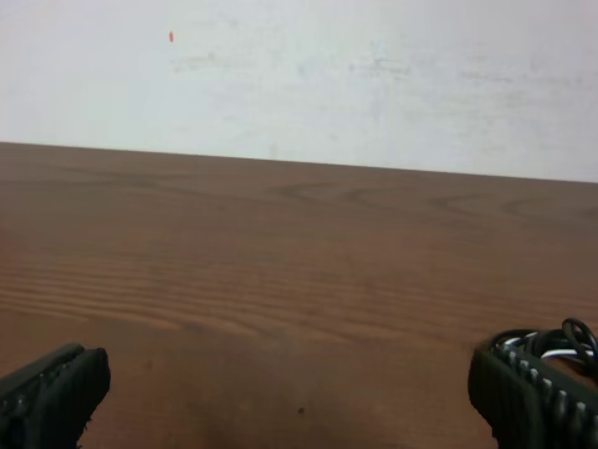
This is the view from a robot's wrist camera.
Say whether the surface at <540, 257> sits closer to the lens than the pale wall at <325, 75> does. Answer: yes
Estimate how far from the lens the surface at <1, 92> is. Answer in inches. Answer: Maybe 23.9 in.
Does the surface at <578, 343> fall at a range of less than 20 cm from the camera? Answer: no
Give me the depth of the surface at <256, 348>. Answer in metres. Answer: 0.311 m, roughly.
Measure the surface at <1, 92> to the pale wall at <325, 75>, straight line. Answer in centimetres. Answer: Around 49.6 cm, point to point.
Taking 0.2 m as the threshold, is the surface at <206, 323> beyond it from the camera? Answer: yes
